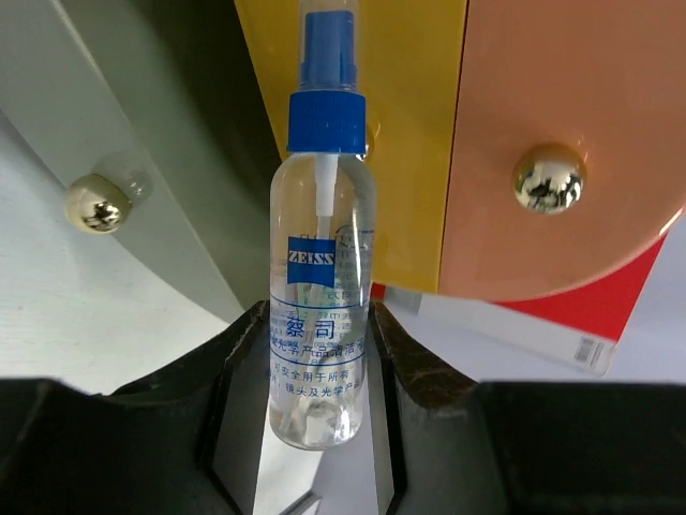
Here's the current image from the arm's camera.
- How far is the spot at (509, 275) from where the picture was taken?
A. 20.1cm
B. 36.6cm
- A
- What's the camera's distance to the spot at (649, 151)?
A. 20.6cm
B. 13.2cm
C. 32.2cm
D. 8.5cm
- B
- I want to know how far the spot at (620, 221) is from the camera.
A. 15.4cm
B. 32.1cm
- A
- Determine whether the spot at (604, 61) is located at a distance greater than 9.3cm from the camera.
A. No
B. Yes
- B
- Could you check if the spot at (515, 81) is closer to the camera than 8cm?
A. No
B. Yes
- A
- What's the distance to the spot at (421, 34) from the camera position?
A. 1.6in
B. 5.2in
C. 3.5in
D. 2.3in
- B
